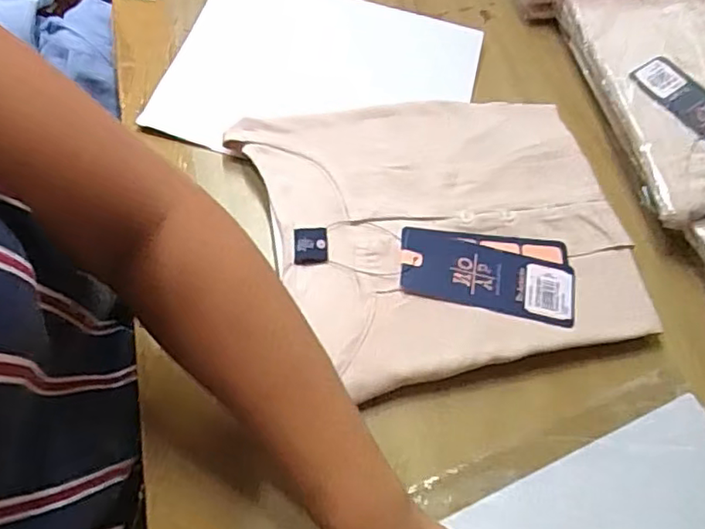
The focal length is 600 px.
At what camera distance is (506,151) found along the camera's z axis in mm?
454

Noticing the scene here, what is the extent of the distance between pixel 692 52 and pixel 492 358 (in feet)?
1.108

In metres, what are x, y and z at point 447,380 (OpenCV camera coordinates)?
(0.061, 0.071, 0.391)

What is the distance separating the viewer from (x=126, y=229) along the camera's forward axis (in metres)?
0.260

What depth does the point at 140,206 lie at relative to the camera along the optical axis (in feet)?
0.855

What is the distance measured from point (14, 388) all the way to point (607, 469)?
32.5 centimetres

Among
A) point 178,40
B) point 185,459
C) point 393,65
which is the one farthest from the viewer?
point 393,65

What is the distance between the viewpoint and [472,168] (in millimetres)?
439

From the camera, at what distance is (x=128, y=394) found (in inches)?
15.03

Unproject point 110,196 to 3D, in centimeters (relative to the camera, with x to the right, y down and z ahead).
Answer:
(-10.1, -3.0, 25.2)

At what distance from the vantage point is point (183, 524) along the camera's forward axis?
34.3cm

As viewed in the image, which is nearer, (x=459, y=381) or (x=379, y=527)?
(x=379, y=527)

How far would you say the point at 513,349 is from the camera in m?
0.384

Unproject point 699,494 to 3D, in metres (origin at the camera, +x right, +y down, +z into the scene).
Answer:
(0.211, 0.138, 0.378)

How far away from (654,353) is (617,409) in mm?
54

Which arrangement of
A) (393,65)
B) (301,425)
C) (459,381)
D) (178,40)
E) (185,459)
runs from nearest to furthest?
1. (301,425)
2. (185,459)
3. (459,381)
4. (178,40)
5. (393,65)

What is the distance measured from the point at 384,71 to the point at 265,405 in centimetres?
41.1

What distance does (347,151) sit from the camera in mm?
440

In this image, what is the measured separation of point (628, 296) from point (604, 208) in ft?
0.233

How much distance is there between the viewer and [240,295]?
288 millimetres

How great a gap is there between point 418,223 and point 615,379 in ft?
0.546

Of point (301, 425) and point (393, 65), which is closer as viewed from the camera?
point (301, 425)
